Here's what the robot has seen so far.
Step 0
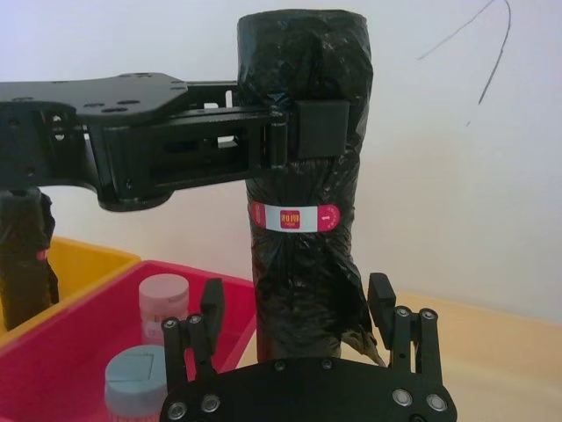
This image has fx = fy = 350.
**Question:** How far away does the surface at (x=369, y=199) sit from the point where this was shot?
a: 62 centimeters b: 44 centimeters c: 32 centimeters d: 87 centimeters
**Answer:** b

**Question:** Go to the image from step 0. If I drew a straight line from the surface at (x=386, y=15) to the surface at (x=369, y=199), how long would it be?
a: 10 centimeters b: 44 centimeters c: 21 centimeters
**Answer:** c

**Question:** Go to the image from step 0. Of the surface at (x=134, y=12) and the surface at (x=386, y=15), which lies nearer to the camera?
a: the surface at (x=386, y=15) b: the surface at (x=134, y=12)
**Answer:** a

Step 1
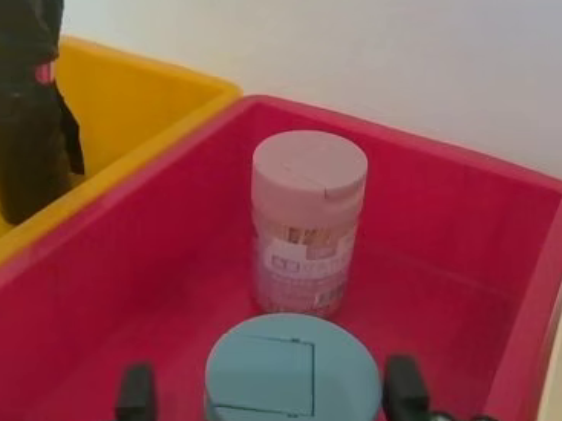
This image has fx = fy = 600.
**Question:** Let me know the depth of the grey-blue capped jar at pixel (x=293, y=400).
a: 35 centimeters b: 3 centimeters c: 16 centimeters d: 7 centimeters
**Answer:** c

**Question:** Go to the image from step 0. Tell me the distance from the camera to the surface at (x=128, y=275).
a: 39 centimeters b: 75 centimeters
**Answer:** a

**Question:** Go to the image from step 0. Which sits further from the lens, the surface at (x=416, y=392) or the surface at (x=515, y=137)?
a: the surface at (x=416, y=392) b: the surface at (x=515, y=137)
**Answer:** b

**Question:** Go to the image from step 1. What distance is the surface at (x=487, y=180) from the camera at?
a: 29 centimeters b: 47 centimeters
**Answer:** a

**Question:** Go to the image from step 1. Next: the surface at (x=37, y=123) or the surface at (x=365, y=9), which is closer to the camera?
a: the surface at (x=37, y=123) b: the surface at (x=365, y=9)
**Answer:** a

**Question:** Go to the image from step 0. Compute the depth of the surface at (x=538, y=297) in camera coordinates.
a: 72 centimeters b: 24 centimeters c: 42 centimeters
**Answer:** c

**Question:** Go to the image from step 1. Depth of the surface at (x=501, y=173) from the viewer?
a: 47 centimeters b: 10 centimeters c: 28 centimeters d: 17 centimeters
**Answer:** c

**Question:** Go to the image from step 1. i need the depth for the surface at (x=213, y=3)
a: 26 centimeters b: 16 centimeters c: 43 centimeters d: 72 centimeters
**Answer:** c

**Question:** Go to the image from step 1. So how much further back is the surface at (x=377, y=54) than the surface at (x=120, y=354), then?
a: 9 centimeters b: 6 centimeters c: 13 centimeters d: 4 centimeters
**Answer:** c

